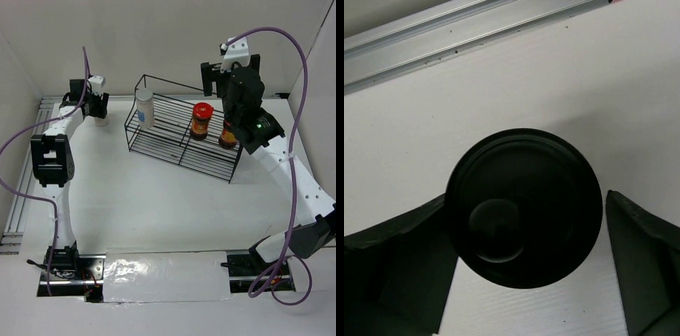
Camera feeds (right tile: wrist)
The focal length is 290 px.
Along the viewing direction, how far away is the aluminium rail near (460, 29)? about 22.8 cm
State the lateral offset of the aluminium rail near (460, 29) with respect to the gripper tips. 6.5 cm to the left
